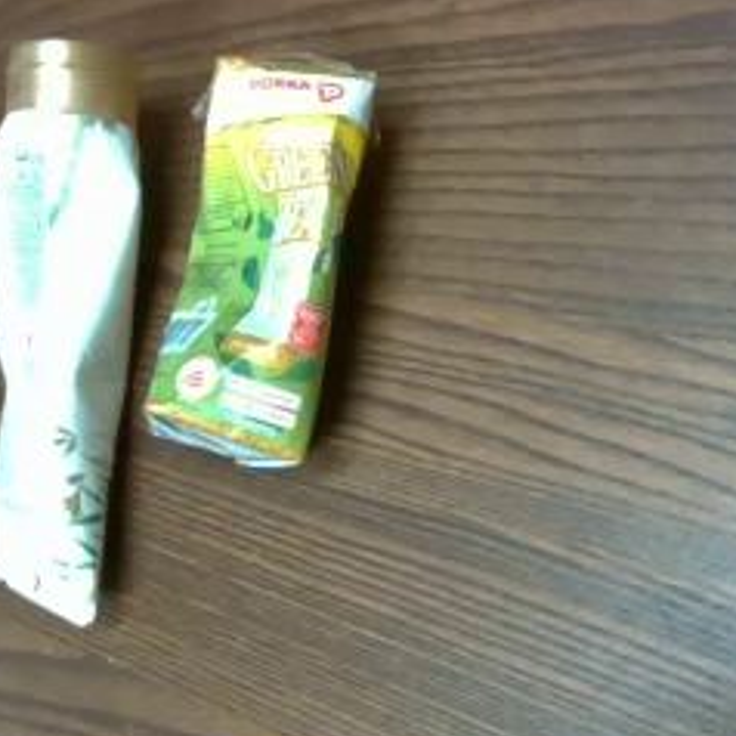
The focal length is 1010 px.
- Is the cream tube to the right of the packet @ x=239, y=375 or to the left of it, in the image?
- Left
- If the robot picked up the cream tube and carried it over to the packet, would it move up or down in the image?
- Down
